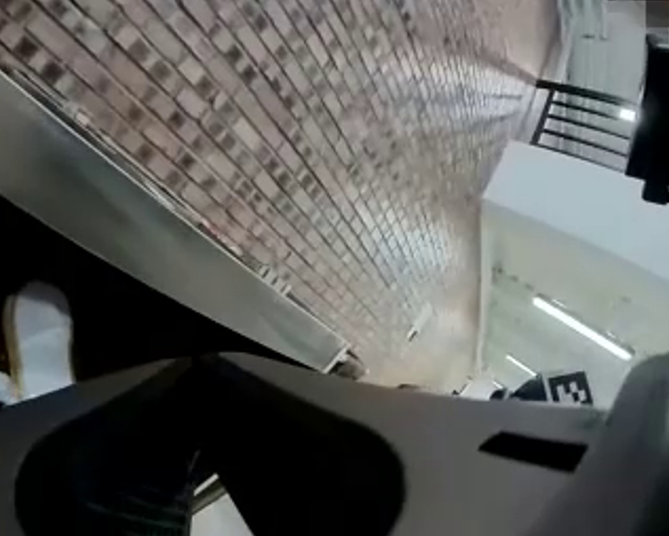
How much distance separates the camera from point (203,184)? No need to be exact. 803 millimetres
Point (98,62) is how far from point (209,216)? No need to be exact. 528 millimetres
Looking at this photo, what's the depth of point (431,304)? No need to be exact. 2877 millimetres
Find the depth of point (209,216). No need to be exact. 875 millimetres
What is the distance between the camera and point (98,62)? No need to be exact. 446 millimetres
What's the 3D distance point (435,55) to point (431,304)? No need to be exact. 1995 millimetres
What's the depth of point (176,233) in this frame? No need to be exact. 281 millimetres
